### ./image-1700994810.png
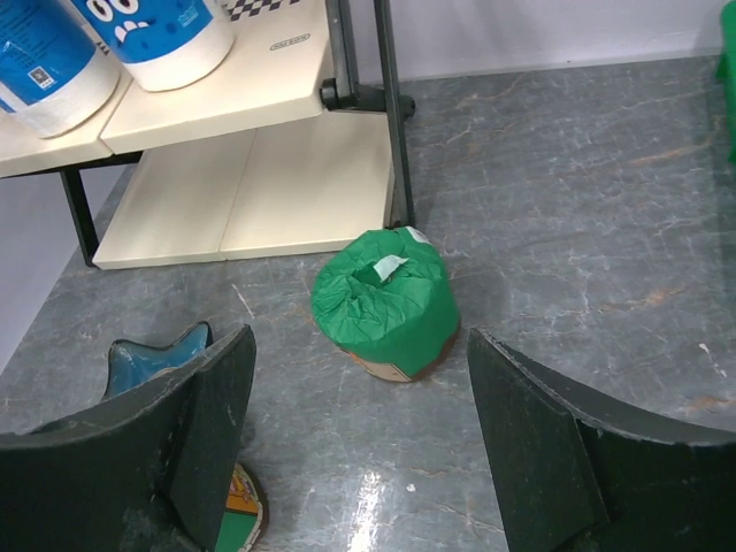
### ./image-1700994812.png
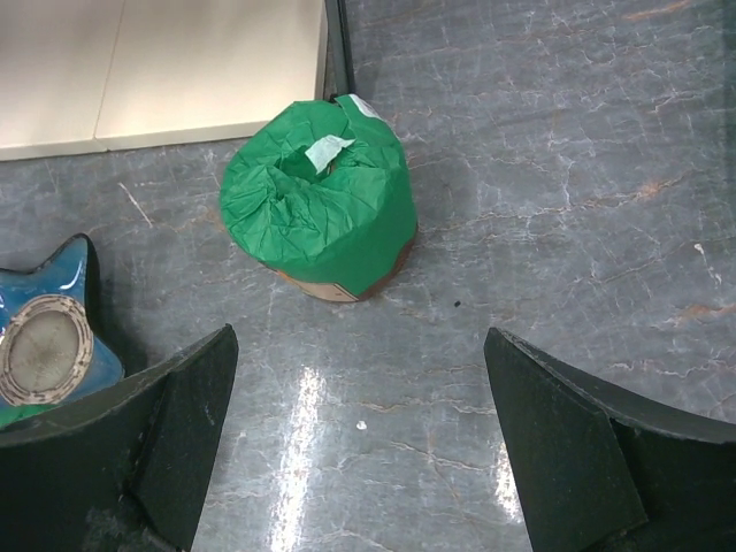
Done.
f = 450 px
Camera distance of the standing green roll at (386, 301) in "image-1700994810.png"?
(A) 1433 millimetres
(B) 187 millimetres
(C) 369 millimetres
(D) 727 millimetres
C
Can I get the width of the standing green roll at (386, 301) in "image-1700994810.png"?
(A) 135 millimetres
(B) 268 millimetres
A
